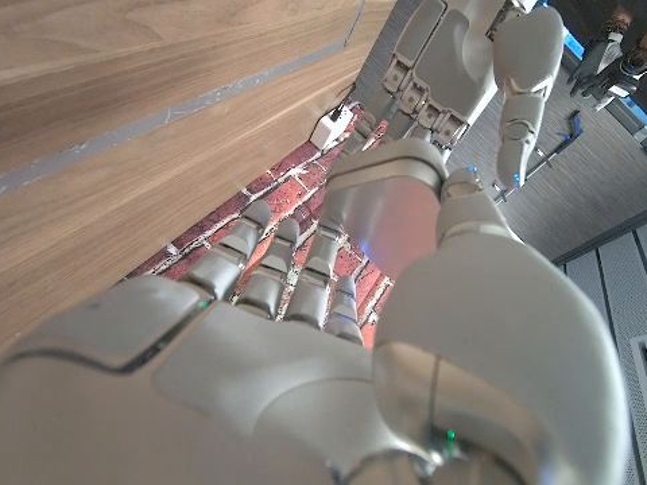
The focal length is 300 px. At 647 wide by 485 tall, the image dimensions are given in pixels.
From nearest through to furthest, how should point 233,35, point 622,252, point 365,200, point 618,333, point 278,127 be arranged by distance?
1. point 365,200
2. point 233,35
3. point 278,127
4. point 618,333
5. point 622,252

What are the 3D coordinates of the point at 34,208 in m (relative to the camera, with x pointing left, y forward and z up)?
(0.251, 0.275, 0.027)

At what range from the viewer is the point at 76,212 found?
318 millimetres

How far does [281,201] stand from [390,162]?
2.003 ft

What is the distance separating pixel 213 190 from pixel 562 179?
200.3 centimetres

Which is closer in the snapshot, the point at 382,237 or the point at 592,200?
the point at 382,237

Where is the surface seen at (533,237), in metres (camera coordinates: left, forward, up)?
(-1.452, 1.998, 0.030)

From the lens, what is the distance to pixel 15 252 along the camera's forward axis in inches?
11.36

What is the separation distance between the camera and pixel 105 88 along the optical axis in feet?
0.846

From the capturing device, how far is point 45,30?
0.657 ft

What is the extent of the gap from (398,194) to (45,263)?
15.04 inches

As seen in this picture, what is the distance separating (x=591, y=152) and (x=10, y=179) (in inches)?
86.40

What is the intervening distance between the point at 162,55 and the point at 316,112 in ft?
1.679

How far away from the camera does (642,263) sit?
1.458 meters

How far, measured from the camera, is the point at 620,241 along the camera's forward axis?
5.413 feet

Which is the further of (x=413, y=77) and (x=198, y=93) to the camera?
(x=198, y=93)

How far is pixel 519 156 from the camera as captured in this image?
0.182 metres

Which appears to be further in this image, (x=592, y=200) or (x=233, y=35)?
(x=592, y=200)

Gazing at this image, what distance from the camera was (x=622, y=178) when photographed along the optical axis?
1552 mm

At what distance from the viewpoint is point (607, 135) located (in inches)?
58.80

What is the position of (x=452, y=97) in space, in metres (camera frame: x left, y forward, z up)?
(-0.104, 0.240, 0.108)

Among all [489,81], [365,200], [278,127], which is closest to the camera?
[365,200]

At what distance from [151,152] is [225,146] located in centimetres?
14.6
